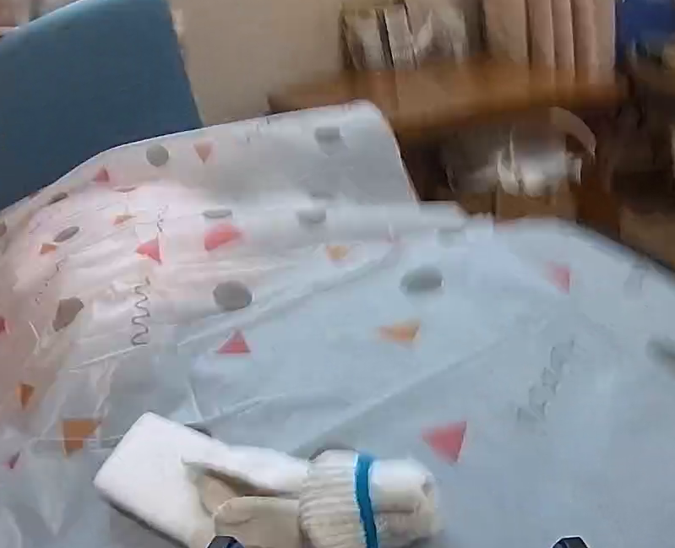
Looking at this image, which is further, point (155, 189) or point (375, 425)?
point (155, 189)

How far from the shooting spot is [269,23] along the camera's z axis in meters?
1.080

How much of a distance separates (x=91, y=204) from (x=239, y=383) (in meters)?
0.370

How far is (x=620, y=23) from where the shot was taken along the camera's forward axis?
1228 mm

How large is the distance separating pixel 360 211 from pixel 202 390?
0.256 meters

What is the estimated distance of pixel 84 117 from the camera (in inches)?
29.46

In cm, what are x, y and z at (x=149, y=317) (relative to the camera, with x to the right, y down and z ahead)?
(-13.6, 2.6, 36.0)

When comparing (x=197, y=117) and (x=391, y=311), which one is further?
(x=197, y=117)

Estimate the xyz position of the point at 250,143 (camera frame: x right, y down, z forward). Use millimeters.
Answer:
(-108, -164, 623)

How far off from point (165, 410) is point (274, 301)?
12.2cm

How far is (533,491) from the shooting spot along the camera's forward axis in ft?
0.697

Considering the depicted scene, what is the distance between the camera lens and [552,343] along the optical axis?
293mm

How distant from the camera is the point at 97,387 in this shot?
312 millimetres

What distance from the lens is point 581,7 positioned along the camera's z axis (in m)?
1.049

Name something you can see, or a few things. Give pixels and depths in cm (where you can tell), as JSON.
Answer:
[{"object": "blue band", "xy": [368, 513]}, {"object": "white folded cloth", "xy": [155, 477], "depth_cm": 24.4}]

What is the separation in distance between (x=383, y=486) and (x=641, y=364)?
7.12 inches

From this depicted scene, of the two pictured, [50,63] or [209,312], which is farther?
[50,63]

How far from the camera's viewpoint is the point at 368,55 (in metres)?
1.112
